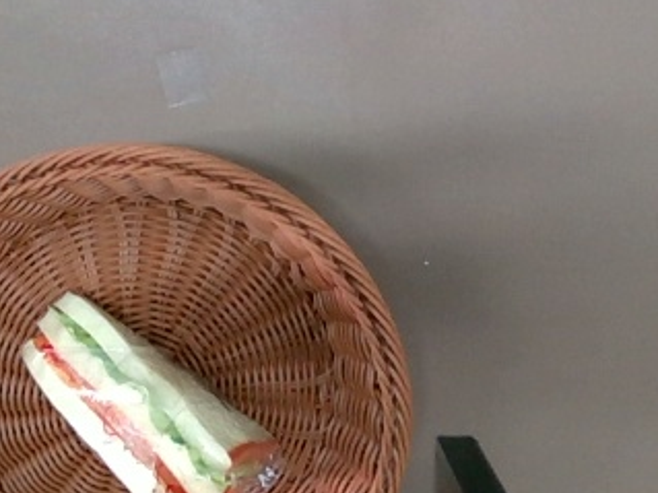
Estimate how far from the lens point column 512, row 9 is.
=> 44.7 cm
Let me know the depth of point column 397, row 215.
=> 47.1 cm
Point to a sandwich. (Use "NOT_FOUND" if it's out of view.)
=> column 141, row 415
